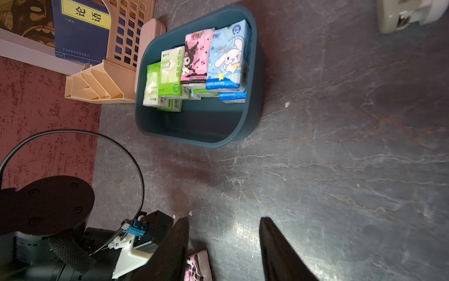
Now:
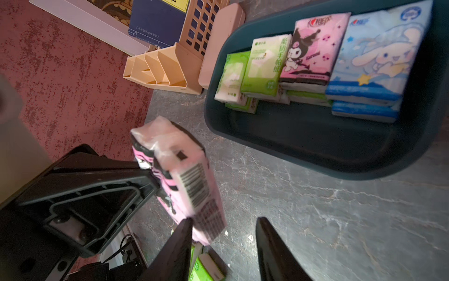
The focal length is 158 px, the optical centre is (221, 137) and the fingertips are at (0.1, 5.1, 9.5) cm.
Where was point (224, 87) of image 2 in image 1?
[147, 94]
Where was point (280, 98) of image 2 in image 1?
[190, 96]
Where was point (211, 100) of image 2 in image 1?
[140, 106]
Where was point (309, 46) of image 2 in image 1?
[194, 55]
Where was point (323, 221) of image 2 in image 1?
[230, 183]
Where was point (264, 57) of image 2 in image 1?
[169, 66]
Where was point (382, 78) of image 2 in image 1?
[228, 74]
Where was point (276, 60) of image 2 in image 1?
[176, 67]
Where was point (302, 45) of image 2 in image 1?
[190, 54]
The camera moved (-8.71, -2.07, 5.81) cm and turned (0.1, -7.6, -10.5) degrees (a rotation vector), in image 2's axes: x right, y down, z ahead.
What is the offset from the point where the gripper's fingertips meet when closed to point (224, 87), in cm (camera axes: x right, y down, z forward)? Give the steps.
In image 1: (147, 94)
Lens distortion: small
Corrected for the turn = (147, 94) rotated by (-0.1, 7.6, 10.5) degrees = (180, 86)
Disparity in x = 180 - 224 = -44 px
Pixels from centre = 180 - 221 = -41 px
Depth = (focal length * move right - pixels from centre * move ahead) / disparity = (158 * (-8.71) - (-41) * 5.81) / (-44) = (-1376.18 - (-238.21)) / (-44) = -1137.97 / (-44) = 25.9 cm
Right of the camera: about 0.4 cm
Down from the camera: about -7.6 cm
From the fingertips = (right, down, depth) - fingertips = (0.4, -7.6, 25.9) - (0.1, 5.1, 9.5) = (0.3, -12.7, 16.4) cm
Is that point where the fingertips would close? no
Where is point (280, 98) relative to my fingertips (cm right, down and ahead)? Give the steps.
In image 1: (190, 96)
Lens distortion: small
Corrected for the turn = (190, 96) rotated by (-0.1, 7.6, 10.5) degrees = (219, 94)
Disparity in x = 219 - 280 = -61 px
Pixels from centre = 219 - 221 = -2 px
Depth = (focal length * move right - pixels from centre * move ahead) / disparity = (158 * (-8.71) - (-2) * 5.81) / (-61) = (-1376.18 - (-11.62)) / (-61) = -1364.56 / (-61) = 22.4 cm
Right of the camera: about 8.5 cm
Down from the camera: about -5.2 cm
From the fingertips = (right, down, depth) - fingertips = (8.5, -5.2, 22.4) - (0.1, 5.1, 9.5) = (8.4, -10.3, 12.9) cm
Is that point where the fingertips would close? no
